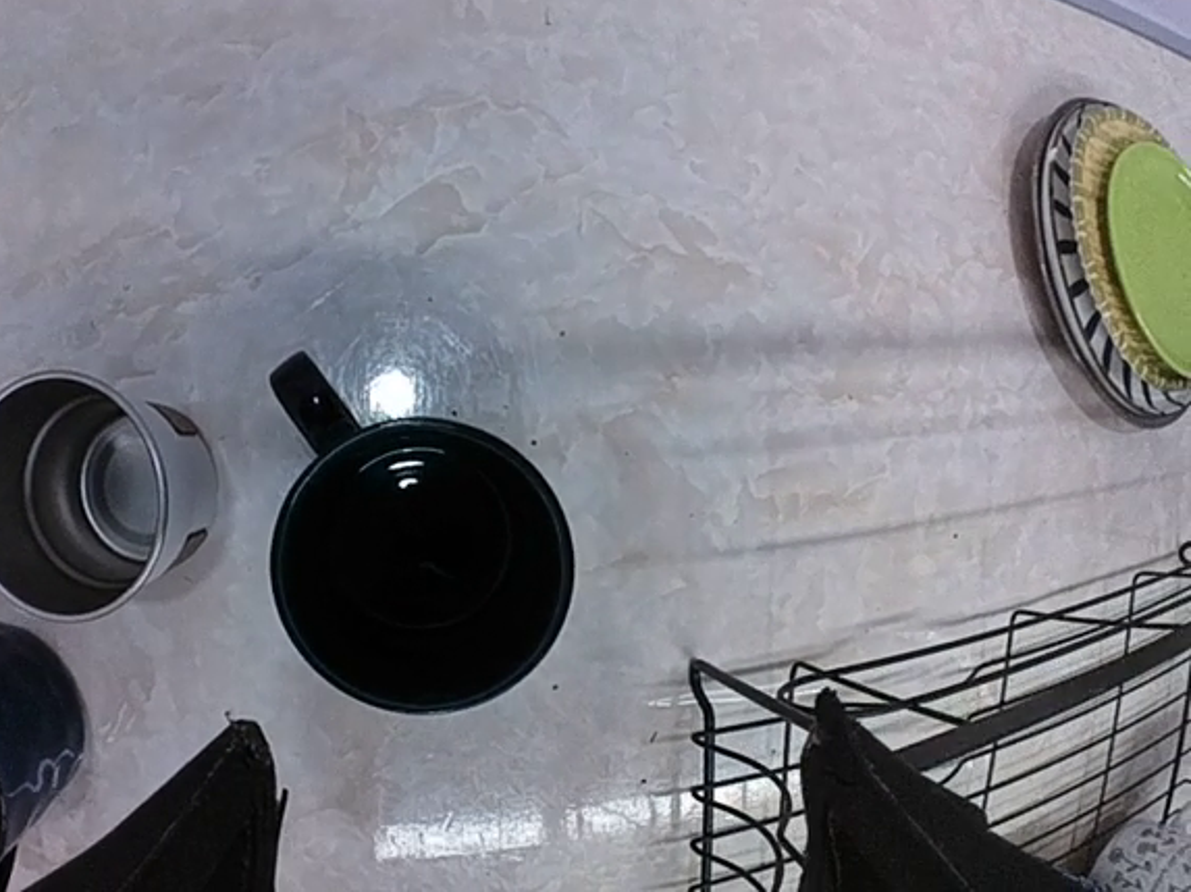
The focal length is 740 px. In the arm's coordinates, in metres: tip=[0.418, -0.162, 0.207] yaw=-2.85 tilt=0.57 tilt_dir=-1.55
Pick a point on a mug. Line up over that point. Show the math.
Mug: at (422, 543)
Going straight down, the gripper lands at: (454, 570)
Gap right in the picture ~ -0.012 m
Gap up in the picture ~ 0.011 m
Picture right, in the arm's axes = (cos(yaw), sin(yaw)) = (cos(-2.85), sin(-2.85)) = (-0.958, -0.287)
Picture up, in the arm's axes = (-sin(yaw), cos(yaw)) = (0.287, -0.958)
Move = gap right * picture right + gap up * picture up = -0.012 * (-0.958, -0.287) + 0.011 * (0.287, -0.958) = (0.015, -0.007) m
New position = tip + move = (0.418, -0.162) + (0.015, -0.007) = (0.433, -0.169) m
Length of the move = sqrt(0.015**2 + (-0.007)**2) = 0.017 m
Lined up already (within 0.02 m)? 0.017 < 0.02, so yes
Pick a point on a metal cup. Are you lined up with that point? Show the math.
Metal cup: at (90, 485)
Going straight down, the gripper lands at: (454, 570)
Gap right in the picture ~ -0.153 m
Gap up in the picture ~ 0.034 m
Picture right, in the arm's axes = (cos(yaw), sin(yaw)) = (cos(-2.85), sin(-2.85)) = (-0.958, -0.287)
Picture up, in the arm's axes = (-sin(yaw), cos(yaw)) = (0.287, -0.958)
Move = gap right * picture right + gap up * picture up = -0.153 * (-0.958, -0.287) + 0.034 * (0.287, -0.958) = (0.156, 0.011) m
New position = tip + move = (0.418, -0.162) + (0.156, 0.011) = (0.574, -0.151) m
Length of the move = sqrt(0.156**2 + 0.011**2) = 0.156 m
Lined up (within 0.02 m)? 0.156 >= 0.02, so no
